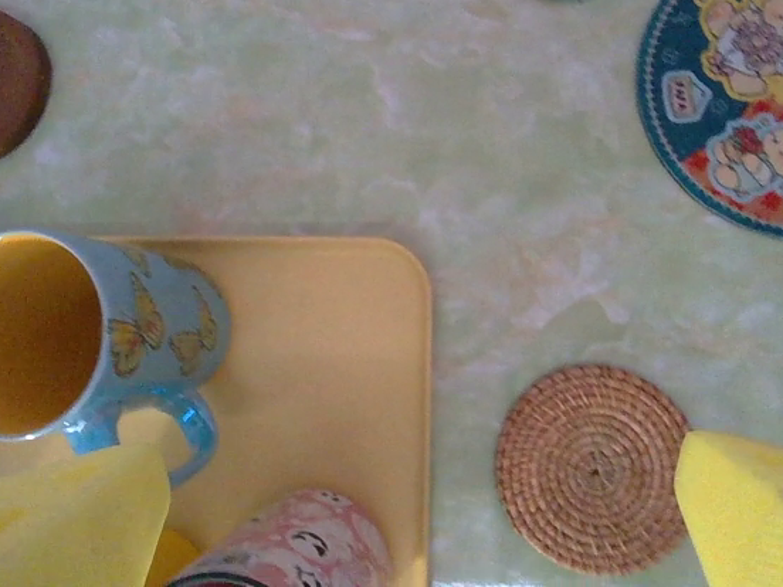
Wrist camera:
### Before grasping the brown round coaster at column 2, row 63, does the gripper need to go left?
yep

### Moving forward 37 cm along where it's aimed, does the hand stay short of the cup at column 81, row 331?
nope

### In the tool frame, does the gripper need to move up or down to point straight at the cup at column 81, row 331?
down

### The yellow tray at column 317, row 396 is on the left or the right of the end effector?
left

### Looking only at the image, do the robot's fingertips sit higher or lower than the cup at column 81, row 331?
lower

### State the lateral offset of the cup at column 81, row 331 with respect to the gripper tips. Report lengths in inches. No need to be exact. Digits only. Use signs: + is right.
-7

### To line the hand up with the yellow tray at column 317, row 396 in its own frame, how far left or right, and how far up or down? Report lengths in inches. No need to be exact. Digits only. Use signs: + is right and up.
-2, -5

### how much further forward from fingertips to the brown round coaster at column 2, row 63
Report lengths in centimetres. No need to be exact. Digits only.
32

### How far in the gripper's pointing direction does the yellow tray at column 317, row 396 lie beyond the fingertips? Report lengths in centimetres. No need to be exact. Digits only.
18

